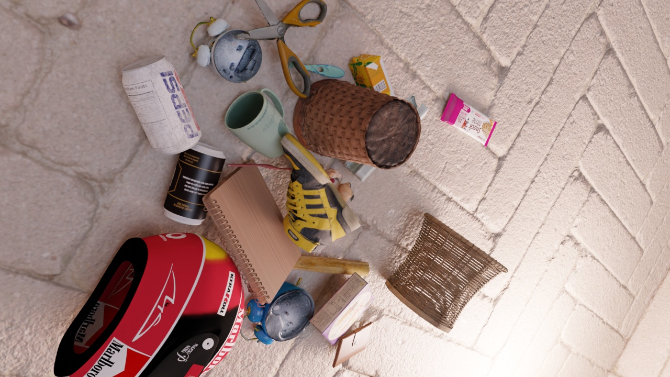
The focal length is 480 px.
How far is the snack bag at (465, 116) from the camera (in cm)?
117.2
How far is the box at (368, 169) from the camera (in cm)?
98.2
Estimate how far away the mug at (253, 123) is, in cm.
83.8
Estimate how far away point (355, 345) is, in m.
1.14
